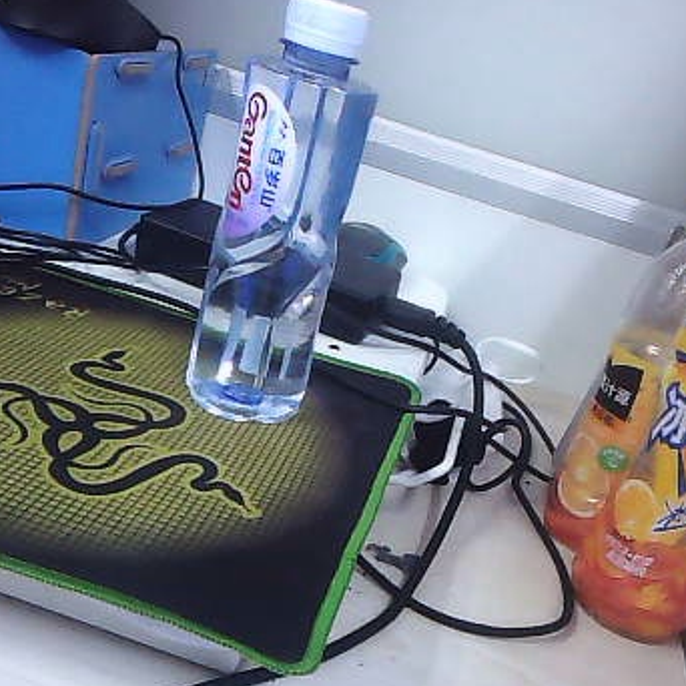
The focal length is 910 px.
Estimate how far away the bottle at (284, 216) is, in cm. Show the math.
Actual size ≈ 18.1 cm
Edges: (244, 421), (328, 0)
Size in the image = √((328 − 244)² + (421 − 0)²) = 429 px
Depth = focal length × actual size ÷ size in the image = 910 × 18.1 ÷ 429 = 38.4 cm
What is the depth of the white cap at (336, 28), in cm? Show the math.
Actual size ≈ 3.1 cm
Edges: (287, 13), (364, 37)
Size in the image = √((364 − 287)² + (37 − 13)²) = 81 px
Depth = focal length × actual size ÷ size in the image = 910 × 3.1 ÷ 81 = 34.8 cm
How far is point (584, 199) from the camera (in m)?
0.683
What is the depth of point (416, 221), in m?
0.711
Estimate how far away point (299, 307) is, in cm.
40.3
